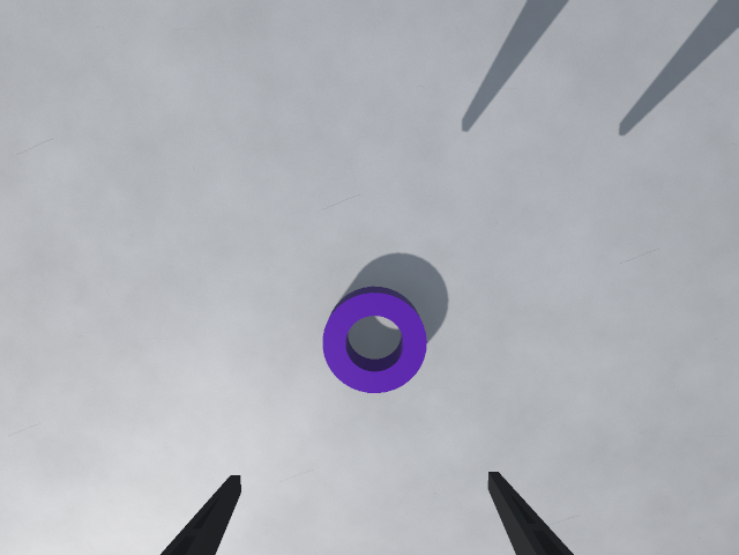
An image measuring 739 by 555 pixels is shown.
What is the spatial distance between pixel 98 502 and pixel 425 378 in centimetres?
22.7

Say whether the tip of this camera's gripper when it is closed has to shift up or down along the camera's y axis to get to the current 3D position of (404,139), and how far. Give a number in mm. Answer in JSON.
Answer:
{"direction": "up", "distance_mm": 138}

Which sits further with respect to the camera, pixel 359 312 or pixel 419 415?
pixel 419 415

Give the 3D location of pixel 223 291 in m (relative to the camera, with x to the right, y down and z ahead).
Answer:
(-0.086, 0.009, 0.227)

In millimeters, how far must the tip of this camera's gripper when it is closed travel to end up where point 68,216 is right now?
223

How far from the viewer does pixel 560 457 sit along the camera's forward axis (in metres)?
0.241

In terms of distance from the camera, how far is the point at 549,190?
0.216m

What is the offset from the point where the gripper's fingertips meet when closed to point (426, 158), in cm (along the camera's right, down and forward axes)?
(3.3, -12.8, 9.7)

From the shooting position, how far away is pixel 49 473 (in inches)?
9.75

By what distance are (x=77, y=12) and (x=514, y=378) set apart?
0.317 metres

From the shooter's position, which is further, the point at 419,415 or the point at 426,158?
the point at 419,415

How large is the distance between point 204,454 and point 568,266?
0.251m

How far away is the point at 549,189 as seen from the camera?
216 mm

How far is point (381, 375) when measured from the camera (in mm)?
214

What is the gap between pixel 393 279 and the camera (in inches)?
8.85

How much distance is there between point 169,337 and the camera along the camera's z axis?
0.761 ft

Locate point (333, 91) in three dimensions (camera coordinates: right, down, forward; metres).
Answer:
(-0.020, -0.101, 0.209)

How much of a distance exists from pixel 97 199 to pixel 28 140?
48 millimetres

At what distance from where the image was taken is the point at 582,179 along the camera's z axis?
215 millimetres

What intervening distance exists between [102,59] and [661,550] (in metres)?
0.449

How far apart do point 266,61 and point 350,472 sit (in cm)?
24.7

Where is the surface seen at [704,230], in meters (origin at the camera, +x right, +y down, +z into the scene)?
(0.190, -0.027, 0.218)

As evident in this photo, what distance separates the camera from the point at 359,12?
0.664ft

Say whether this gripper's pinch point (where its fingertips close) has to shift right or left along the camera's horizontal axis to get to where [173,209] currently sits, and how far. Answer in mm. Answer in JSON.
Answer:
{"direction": "left", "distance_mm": 111}
